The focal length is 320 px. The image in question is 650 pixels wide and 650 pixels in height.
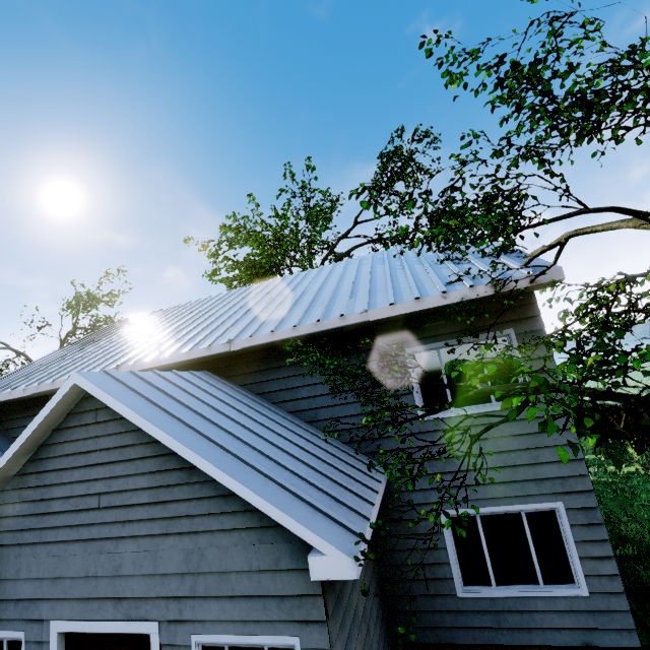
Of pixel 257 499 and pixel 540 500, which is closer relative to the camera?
pixel 257 499

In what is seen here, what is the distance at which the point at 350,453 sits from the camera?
6047mm

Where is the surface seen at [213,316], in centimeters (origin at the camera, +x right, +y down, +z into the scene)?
(-336, -26, 982)

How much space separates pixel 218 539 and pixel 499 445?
15.8 feet

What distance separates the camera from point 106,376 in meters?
4.76

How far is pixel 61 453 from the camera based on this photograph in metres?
4.69

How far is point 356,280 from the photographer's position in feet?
28.7

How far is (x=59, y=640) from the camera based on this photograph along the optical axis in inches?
168

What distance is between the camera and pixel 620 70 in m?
2.93

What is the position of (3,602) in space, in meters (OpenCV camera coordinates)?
(-4.54, 3.92, 4.59)

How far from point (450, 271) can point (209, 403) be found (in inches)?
216

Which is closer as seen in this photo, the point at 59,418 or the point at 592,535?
the point at 59,418

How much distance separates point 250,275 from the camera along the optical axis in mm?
29484

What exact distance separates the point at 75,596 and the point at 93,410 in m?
2.37

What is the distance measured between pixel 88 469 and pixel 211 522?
2.05 m

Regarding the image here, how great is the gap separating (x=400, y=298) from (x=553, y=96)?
396 cm

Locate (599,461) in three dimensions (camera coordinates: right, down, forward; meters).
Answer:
(11.36, 5.65, 13.44)

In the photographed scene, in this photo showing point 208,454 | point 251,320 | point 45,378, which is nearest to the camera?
point 208,454

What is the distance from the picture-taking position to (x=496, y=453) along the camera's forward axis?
582cm

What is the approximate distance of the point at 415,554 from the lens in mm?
5941

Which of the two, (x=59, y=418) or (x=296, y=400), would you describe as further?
(x=296, y=400)

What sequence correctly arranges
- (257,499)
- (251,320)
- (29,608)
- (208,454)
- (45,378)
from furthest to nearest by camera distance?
(45,378)
(251,320)
(29,608)
(208,454)
(257,499)

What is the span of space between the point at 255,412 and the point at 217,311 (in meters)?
5.21
